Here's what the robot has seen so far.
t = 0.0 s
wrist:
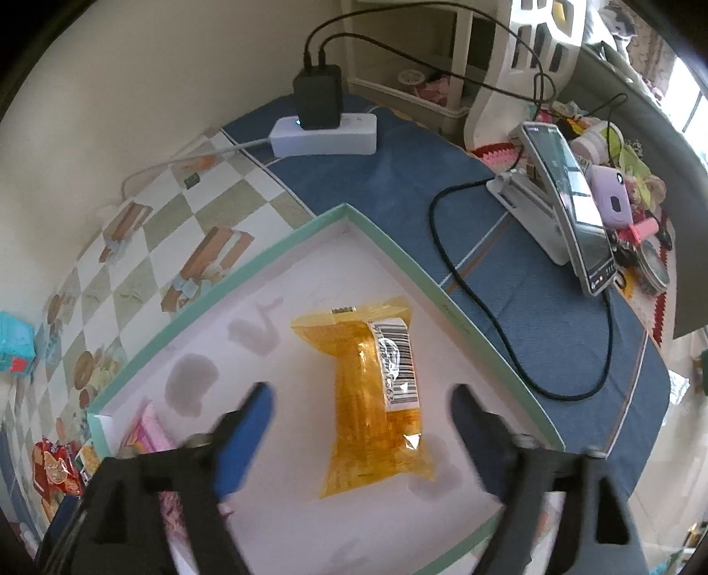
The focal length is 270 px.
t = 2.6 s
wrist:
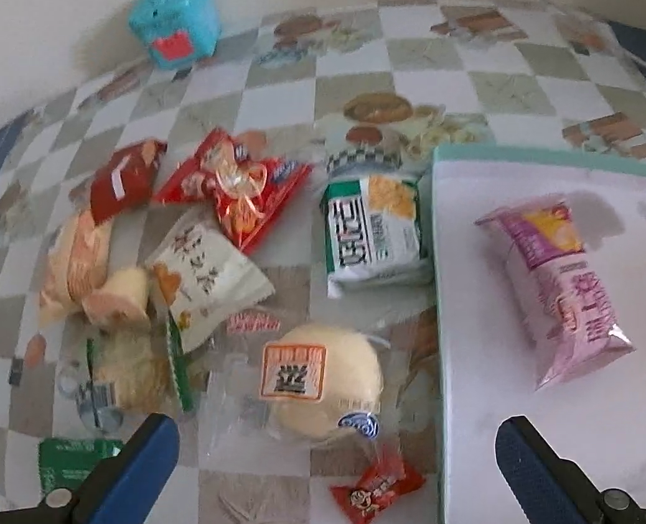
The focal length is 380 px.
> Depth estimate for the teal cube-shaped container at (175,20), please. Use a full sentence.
Looking through the camera, the teal cube-shaped container at (175,20) is about 31.5 centimetres away.
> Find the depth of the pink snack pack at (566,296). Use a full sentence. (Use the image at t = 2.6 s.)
The distance from the camera to the pink snack pack at (566,296) is 15.7 centimetres.
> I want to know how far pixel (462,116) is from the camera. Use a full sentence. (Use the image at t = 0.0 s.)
The camera is separated from pixel (462,116) by 28.9 centimetres.
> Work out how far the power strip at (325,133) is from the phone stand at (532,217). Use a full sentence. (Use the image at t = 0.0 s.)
The actual distance between the power strip at (325,133) and the phone stand at (532,217) is close to 22.5 centimetres.
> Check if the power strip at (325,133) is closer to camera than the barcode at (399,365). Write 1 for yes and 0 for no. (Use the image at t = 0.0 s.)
0
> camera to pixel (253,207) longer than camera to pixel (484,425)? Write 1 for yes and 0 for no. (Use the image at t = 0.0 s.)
1
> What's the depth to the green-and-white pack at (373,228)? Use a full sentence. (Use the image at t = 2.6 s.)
The distance from the camera to the green-and-white pack at (373,228) comes out to 20.9 centimetres.
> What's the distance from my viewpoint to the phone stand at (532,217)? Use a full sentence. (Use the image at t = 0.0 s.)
The distance from the camera to the phone stand at (532,217) is 21.5 centimetres.
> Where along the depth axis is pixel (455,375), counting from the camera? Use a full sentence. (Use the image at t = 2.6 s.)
The camera depth at pixel (455,375) is 18.8 centimetres.
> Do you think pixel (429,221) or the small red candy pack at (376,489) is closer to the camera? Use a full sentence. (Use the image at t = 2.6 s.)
Of the two, pixel (429,221) and the small red candy pack at (376,489), the one nearest the camera is the small red candy pack at (376,489).
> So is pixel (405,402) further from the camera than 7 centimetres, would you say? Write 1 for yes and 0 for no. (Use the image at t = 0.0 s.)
1
